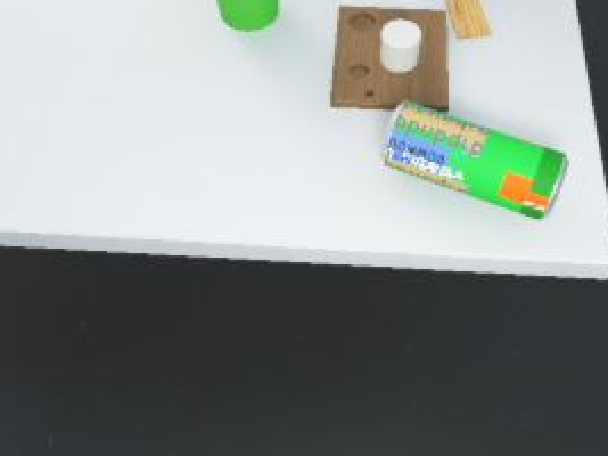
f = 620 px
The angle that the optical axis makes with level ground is 61°.
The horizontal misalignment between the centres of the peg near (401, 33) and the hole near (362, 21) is 6 cm.
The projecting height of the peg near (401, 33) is 3 cm.
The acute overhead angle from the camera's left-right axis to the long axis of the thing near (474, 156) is 26°.
